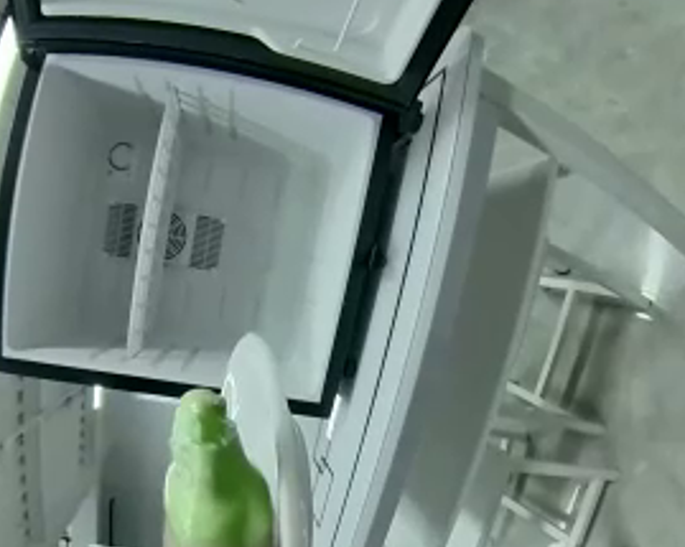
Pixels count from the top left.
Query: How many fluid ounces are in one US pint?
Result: 16 fluid ounces
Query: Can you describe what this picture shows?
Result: A tilted view of an open, empty fridge compartment with a white shelf and vents inside, a green object and a white rounded piece in front, and pale furniture on a grey floor to the right.
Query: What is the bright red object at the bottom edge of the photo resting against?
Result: The object there is green, not red.
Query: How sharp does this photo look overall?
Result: It is rather soft and low in detail, with blurry edges.
Query: Estimate depth: the open fridge seen at (184, 227). Report lengths in mm. Leave out the unit.
Result: 624
